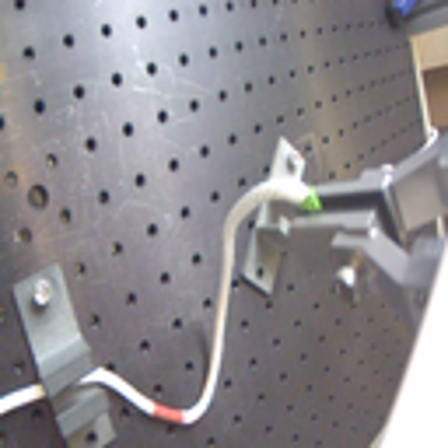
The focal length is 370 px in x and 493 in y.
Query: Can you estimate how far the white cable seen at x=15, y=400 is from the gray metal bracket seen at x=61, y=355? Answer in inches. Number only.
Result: 1.5
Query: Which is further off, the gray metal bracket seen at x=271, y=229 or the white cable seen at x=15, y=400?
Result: gray metal bracket
